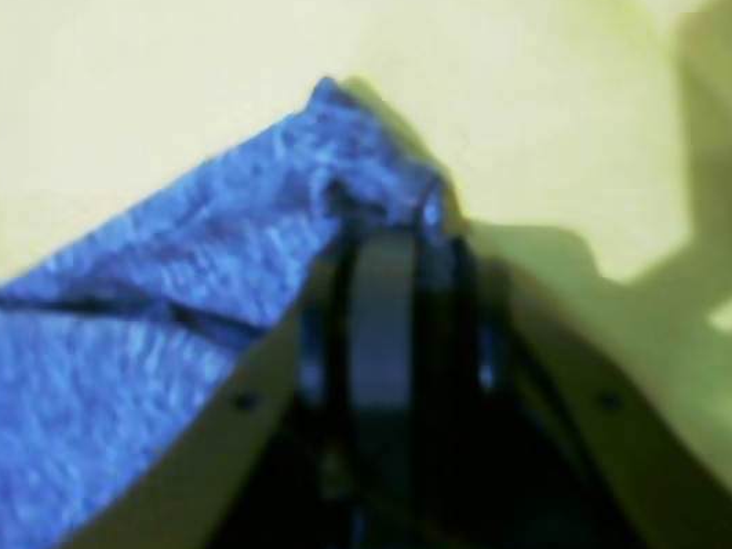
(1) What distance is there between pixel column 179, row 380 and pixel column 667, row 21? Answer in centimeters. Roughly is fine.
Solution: Just about 10 centimeters.
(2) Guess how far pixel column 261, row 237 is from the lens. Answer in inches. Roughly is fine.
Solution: 5 inches from the camera.
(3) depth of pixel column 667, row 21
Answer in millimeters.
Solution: Estimated at 125 millimeters.
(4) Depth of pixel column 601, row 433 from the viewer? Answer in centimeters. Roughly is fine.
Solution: Roughly 8 centimeters.
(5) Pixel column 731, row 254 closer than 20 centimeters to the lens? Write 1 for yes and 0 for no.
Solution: 1
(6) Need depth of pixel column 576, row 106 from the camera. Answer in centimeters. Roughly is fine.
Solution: Estimated at 13 centimeters.
